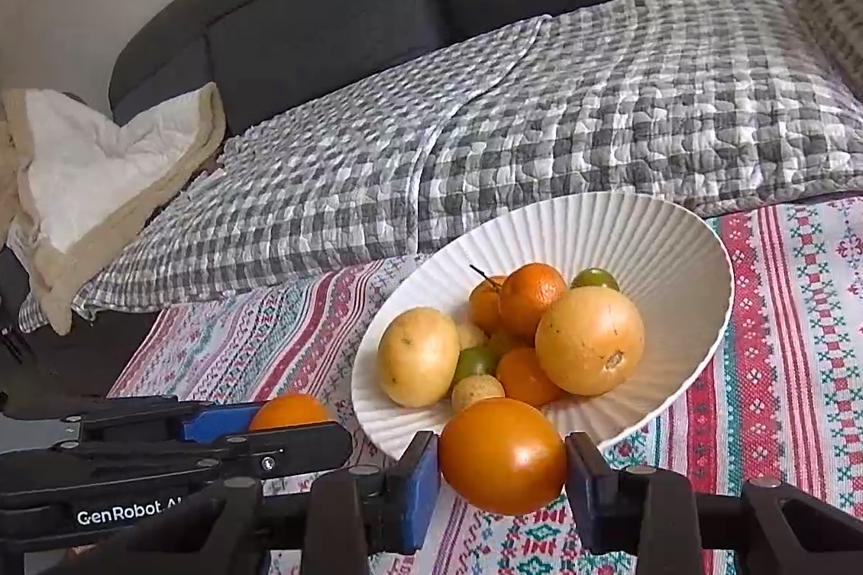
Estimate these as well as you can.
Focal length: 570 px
Ignore everything else; how wide is the small yellow fruit seen at x=418, y=348?

1.6 inches

What is the true 3D distance from the orange fruit seen at x=520, y=373 to the small yellow fruit seen at x=418, y=348?

2.0 inches

What depth does the camera see the small yellow fruit seen at x=418, y=348 at?

10.7 inches

